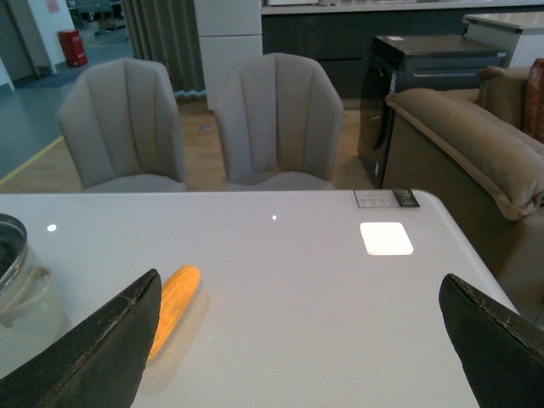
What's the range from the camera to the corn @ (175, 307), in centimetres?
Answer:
47.2 centimetres
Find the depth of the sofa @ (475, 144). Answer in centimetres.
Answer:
109.9 centimetres
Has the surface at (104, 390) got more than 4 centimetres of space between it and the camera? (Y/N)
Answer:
Y
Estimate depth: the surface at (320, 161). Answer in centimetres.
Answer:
130.2 centimetres
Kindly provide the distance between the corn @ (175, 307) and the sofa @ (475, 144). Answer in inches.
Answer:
42.3 inches
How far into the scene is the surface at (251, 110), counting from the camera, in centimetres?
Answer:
125.5 centimetres
